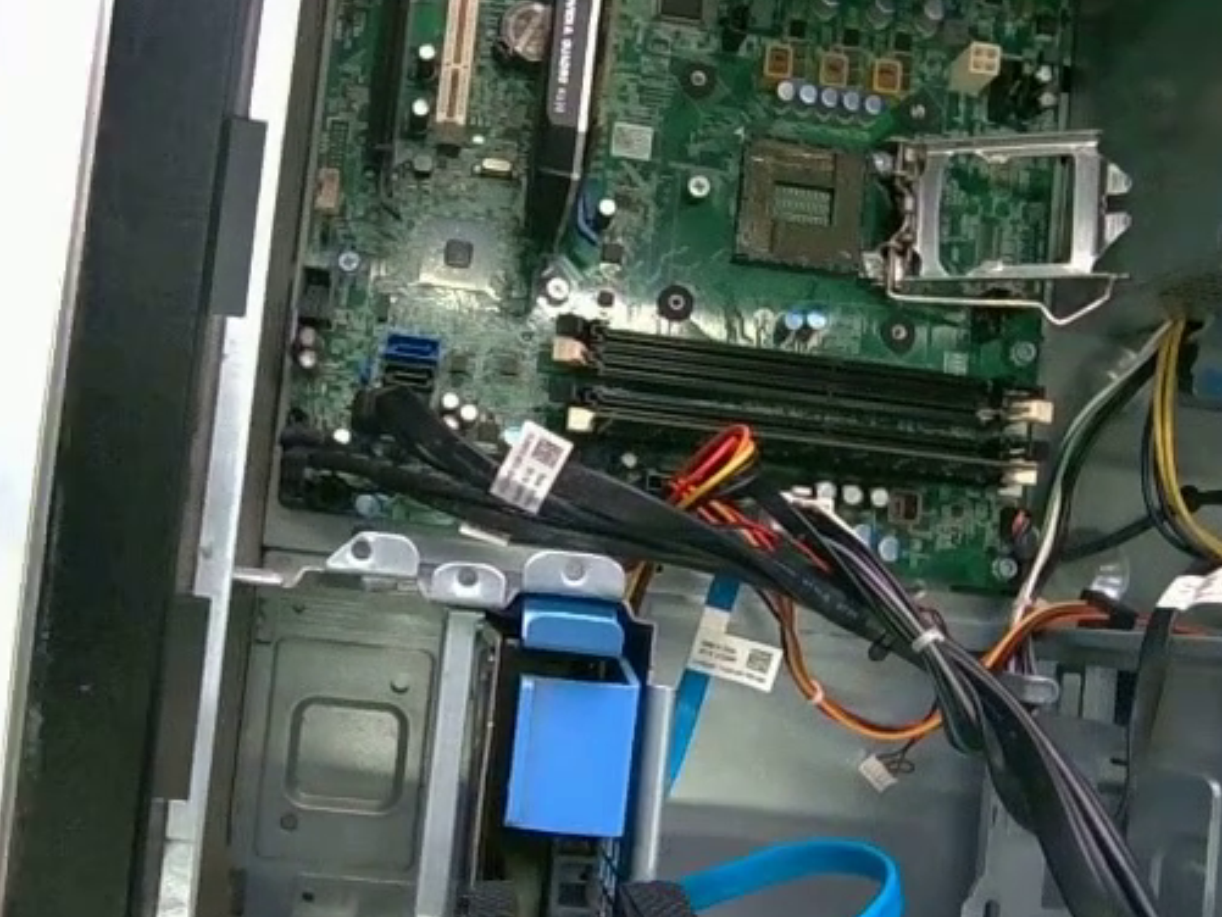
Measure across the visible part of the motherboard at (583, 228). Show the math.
Physical size ≈ 22.7 cm
Endpoints: (314, 200), (1039, 276)
Size in pixels = √((1039 − 314)² + (276 − 200)²) = 729 px
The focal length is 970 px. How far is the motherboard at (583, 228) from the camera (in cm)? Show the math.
Depth = focal length × physical size ÷ size in pixels = 970 × 22.7 ÷ 729 = 30.2 cm
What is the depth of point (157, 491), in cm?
14.5
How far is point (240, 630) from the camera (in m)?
0.29
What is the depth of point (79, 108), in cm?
31.8
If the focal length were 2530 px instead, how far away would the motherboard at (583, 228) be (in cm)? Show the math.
Depth = focal length × physical size ÷ size in pixels = 2530 × 22.7 ÷ 729 = 78.8 cm
